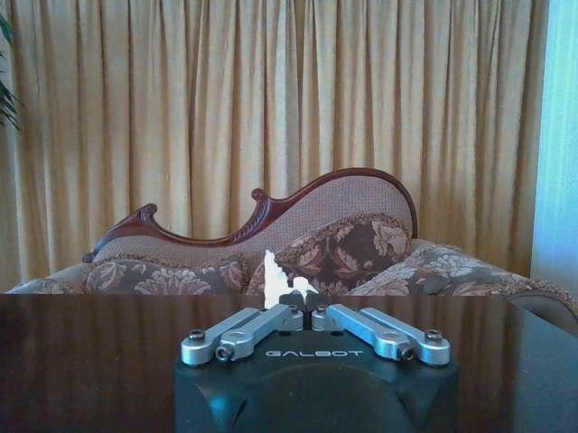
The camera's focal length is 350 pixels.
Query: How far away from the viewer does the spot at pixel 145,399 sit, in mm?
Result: 337 millimeters
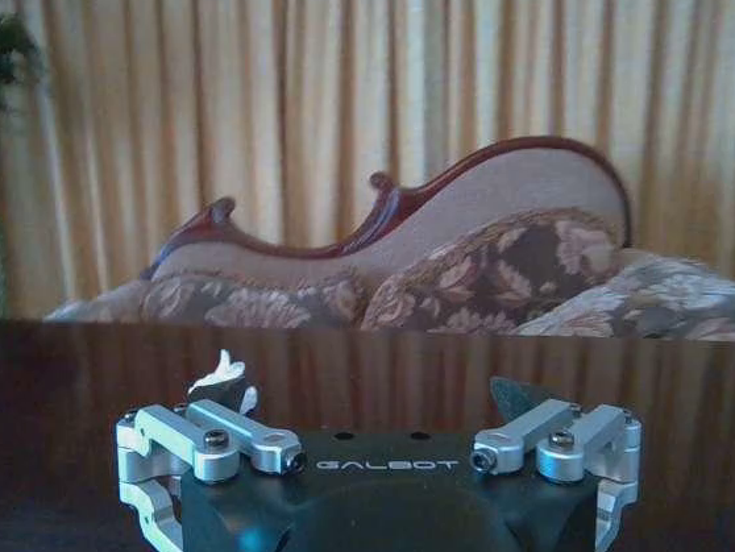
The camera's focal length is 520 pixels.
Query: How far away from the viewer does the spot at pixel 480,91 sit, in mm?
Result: 2182 millimeters
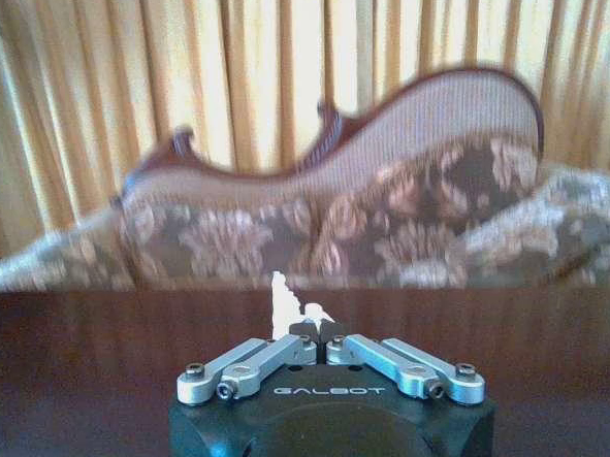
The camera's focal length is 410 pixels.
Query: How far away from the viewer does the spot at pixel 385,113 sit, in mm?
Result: 1540 millimeters
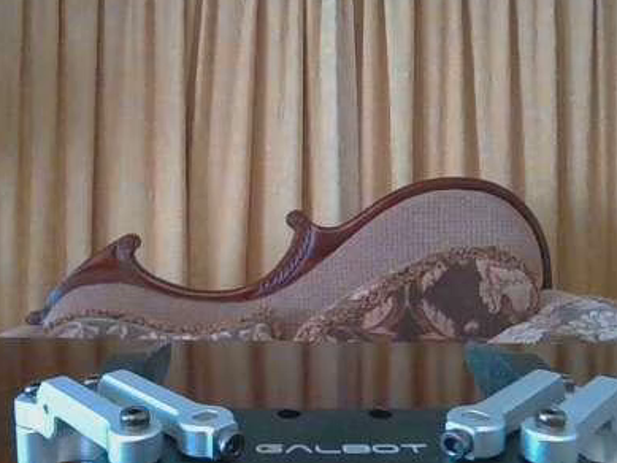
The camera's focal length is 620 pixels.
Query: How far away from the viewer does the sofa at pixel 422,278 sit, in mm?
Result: 1777 millimeters
